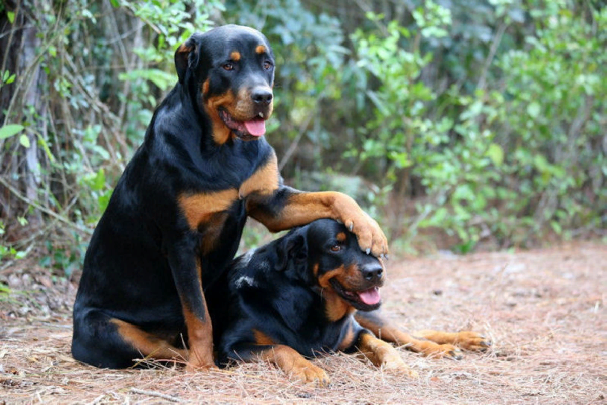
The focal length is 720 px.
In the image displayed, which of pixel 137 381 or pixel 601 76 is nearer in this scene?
pixel 137 381

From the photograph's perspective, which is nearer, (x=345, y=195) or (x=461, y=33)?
(x=345, y=195)

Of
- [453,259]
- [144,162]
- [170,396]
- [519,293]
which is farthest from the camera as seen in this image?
[453,259]

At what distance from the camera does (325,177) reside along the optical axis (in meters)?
8.87

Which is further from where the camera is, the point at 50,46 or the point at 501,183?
the point at 501,183

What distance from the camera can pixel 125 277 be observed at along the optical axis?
4.04 metres

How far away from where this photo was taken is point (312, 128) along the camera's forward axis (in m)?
10.3

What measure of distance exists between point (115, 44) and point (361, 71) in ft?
9.80

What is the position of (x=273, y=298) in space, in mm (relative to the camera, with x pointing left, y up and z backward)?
(172, -548, -4113)

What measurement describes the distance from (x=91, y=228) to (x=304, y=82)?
394cm

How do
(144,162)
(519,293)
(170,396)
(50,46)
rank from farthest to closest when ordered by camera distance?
(519,293) → (50,46) → (144,162) → (170,396)

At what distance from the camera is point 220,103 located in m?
3.68

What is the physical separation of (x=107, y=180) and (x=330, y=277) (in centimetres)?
276

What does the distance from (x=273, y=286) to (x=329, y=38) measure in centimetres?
441

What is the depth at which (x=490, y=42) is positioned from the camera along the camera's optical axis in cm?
955

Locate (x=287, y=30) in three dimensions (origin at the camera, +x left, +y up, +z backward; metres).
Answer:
(0.17, 1.79, -7.48)

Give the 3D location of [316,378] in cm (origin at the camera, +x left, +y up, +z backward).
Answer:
(-7, -86, -353)

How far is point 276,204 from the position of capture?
3.93m

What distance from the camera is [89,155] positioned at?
6.03m

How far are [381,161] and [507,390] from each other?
6.63 metres

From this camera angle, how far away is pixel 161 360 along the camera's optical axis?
3.86 m

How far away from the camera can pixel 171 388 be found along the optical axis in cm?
342

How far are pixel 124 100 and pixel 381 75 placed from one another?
8.93ft
